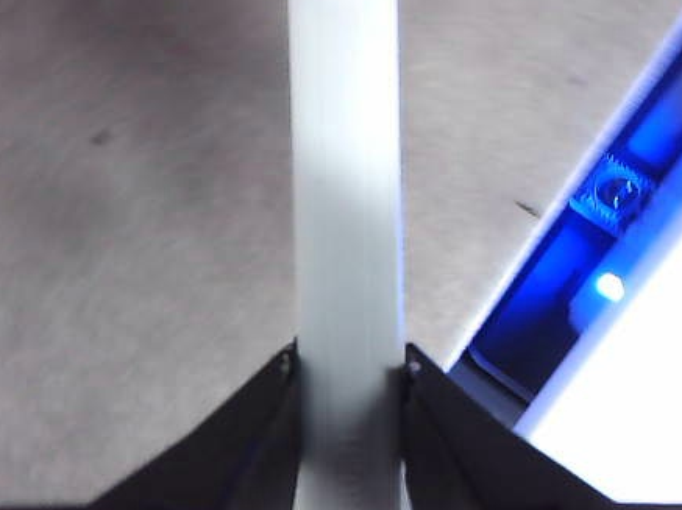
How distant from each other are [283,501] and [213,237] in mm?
159

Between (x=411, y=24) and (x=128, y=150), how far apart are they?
0.113 m

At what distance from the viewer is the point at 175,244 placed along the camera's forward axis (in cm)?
26.3

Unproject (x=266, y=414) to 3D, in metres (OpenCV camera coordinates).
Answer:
(-0.011, 0.023, 0.103)

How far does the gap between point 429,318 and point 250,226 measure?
7.4cm

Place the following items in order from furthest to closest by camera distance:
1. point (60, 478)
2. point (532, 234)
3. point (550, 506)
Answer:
point (60, 478) → point (532, 234) → point (550, 506)

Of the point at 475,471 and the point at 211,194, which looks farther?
the point at 211,194

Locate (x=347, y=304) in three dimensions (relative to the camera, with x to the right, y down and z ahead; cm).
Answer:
(0.1, 0.8, 11.6)

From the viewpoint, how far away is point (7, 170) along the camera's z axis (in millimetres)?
266

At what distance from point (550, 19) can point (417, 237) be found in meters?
0.090

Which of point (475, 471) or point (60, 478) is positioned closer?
point (475, 471)

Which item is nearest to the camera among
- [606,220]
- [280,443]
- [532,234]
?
[280,443]

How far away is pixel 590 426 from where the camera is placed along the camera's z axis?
0.267 m

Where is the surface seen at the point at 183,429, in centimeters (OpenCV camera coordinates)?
(-5.9, 6.5, 26.8)

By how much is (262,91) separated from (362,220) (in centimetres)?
15.5

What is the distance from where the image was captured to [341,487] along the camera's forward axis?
11.7cm

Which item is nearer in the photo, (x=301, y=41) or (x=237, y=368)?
(x=301, y=41)

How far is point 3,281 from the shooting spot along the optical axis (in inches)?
10.62

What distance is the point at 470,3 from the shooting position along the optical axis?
0.247 meters

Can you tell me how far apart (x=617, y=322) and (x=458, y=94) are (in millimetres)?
103

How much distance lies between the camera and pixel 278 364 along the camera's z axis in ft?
0.396

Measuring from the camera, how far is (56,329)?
10.60 inches

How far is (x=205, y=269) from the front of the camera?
26.3 centimetres
